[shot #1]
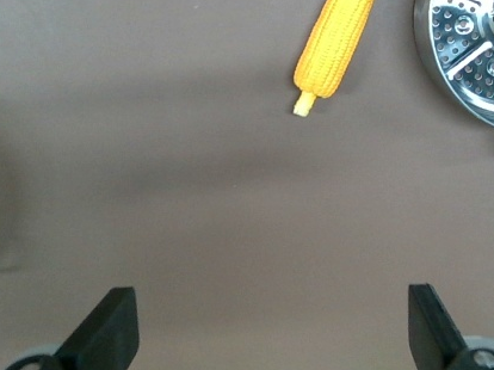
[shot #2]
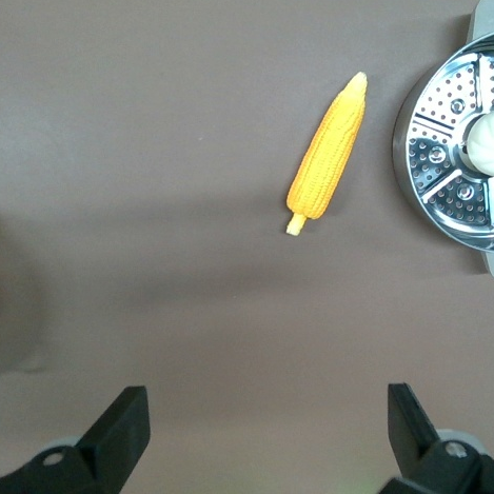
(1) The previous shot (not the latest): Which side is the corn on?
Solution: Right.
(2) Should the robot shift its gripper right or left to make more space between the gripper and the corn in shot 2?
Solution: Left.
